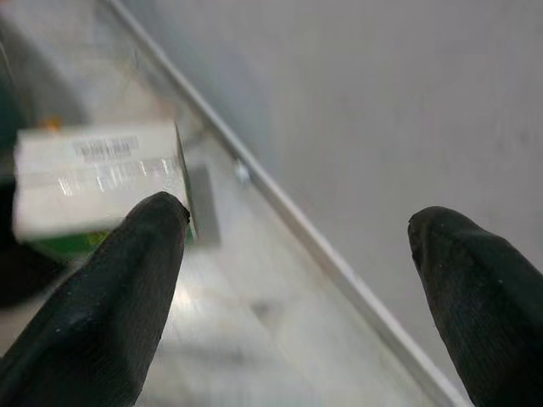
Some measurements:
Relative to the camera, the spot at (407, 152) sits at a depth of 37.0 cm.
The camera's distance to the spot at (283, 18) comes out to 41.2 cm.
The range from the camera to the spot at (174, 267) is 8.9 cm.
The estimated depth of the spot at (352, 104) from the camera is 40.0 cm.
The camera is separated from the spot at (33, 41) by 94.1 cm.
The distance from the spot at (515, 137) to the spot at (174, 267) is 29.0 cm.
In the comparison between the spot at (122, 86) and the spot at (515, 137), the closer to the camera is the spot at (515, 137).
